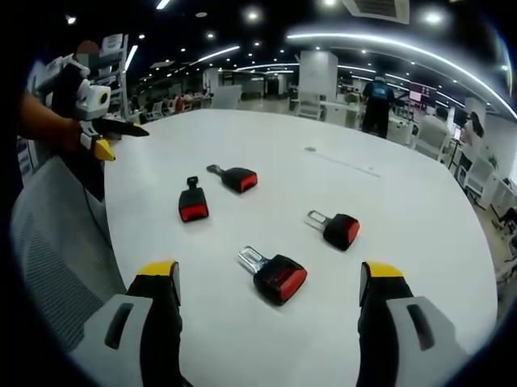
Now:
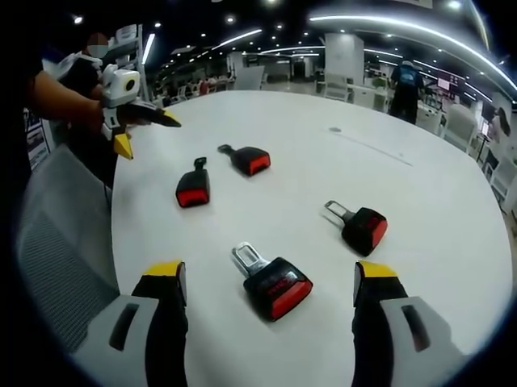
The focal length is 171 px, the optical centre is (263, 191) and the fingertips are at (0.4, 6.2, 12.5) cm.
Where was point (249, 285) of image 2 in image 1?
[257, 277]
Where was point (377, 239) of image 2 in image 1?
[352, 236]
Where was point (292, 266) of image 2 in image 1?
[290, 260]
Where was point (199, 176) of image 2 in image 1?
[196, 194]
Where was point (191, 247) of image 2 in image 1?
[199, 254]
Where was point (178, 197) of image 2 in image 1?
[180, 213]
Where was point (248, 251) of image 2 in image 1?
[251, 253]
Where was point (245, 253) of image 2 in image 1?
[248, 255]
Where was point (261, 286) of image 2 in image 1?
[268, 277]
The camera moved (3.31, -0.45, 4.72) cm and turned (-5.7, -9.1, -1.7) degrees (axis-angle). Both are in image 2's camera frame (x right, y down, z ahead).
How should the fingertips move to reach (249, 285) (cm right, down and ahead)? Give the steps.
Same point in image 1: (257, 277)
Lens distortion: large, but it has little effect on this depth
Corrected for the turn = (257, 277) rotated by (5.7, 9.1, 1.7) degrees = (282, 257)
Parallax in x = 282 − 249 = 33 px
Pixels from centre = 282 − 263 = 19 px
Depth = (focal length × move right − pixels from centre × move ahead) ÷ parallax = (171 × 3.31 − 19 × 4.72) ÷ 33 = (566.01 − 89.68) ÷ 33 = 476.33 ÷ 33 = 14.4 cm
Right of the camera ≈ -1.4 cm
Down from the camera ≈ 8.9 cm
From the fingertips = (right, down, depth) − fingertips = (-1.4, 8.9, 14.4) − (0.4, 6.2, 12.5) = (-1.8, 2.7, 1.9) cm
Would the fingertips close on that exact spot? no
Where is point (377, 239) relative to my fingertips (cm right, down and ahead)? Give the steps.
Same point in image 1: (352, 236)
Lens distortion: large, but it has little effect on this depth
Corrected for the turn = (352, 236) rotated by (5.7, 9.1, 1.7) degrees = (386, 225)
Parallax in y = 225 − 239 = -14 px
Pixels from centre = 225 − 191 = 34 px
Depth = (focal length × move down − pixels from centre × move ahead) ÷ parallax = (171 × (-0.45) − 34 × 4.72) ÷ (-14) = (-76.95 − 160.48) ÷ (-14) = -237.43 ÷ (-14) = 17.0 cm
Right of the camera ≈ 14.0 cm
Down from the camera ≈ 5.8 cm
From the fingertips = (right, down, depth) − fingertips = (14.0, 5.8, 17.0) − (0.4, 6.2, 12.5) = (13.6, -0.4, 4.5) cm
Would the fingertips close on that exact spot? no
